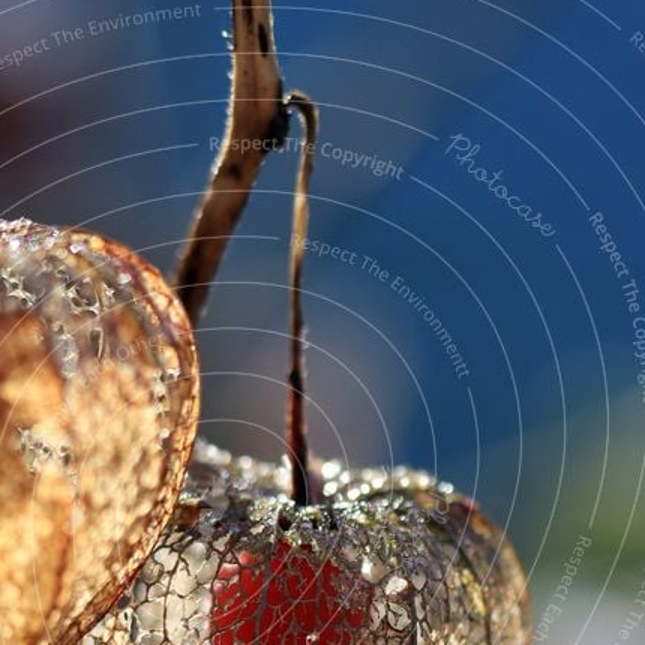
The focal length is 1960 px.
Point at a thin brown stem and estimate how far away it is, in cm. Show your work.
Location: (299, 314)
Edge pixels: (296, 503), (302, 95)
Span in pixels = √((302 − 296)² + (503 − 95)²) = 408 px
Real span ≈ 3.5 cm
Distance from the camera = focal length × real span / span in pixels = 1960 × 3.5 / 408 = 16.8 cm
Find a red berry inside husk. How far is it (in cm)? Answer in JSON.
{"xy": [287, 624], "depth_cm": 16.0}
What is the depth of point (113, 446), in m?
0.147
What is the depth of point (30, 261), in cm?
14.9
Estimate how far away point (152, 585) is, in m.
0.161
